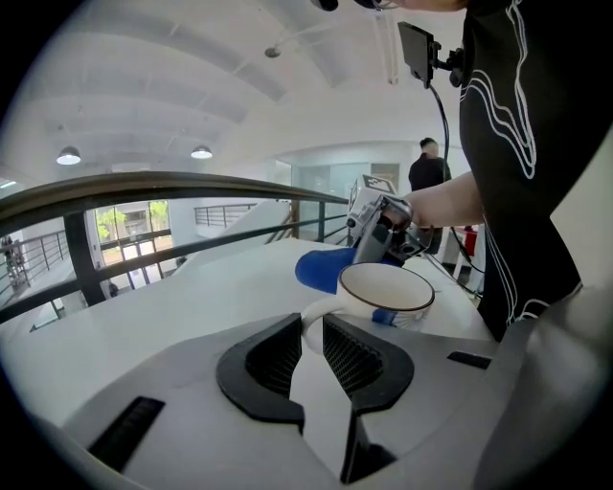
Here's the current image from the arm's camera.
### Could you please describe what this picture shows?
A wrist-level view shows black gripper jaws at the handle of a white mug on a white table, with a person in dark clothes beside it and a railing overlooking a bright interior behind.

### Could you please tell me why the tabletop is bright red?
It isn't red; the tabletop is white.

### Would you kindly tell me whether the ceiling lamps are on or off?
They appear to be on.

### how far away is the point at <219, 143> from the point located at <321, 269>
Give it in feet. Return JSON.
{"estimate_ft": 19.9}

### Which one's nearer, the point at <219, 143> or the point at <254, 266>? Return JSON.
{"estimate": "point at <254, 266>"}

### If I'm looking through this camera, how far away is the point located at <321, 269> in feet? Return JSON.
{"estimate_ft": 0.5}

